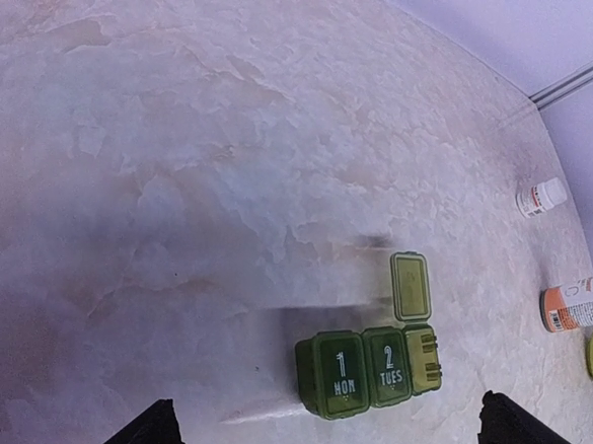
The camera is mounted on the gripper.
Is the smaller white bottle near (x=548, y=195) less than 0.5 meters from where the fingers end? yes
